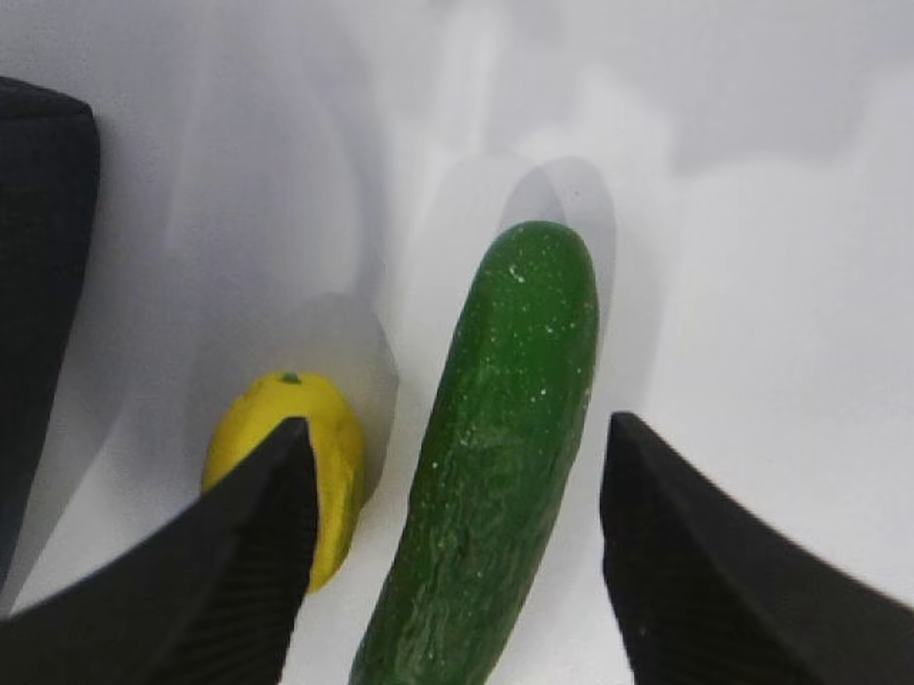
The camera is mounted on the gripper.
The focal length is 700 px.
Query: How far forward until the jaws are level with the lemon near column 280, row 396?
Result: Approximately 83 mm.
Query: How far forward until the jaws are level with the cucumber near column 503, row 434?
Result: Approximately 52 mm.
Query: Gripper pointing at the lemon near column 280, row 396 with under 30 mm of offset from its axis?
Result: No
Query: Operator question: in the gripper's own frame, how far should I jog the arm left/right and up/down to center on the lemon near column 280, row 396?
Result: Shift 50 mm left and 35 mm down.
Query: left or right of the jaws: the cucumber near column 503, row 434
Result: My answer: right.
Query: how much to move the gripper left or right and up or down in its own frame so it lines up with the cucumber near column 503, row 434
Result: Go 14 mm right and 30 mm down.
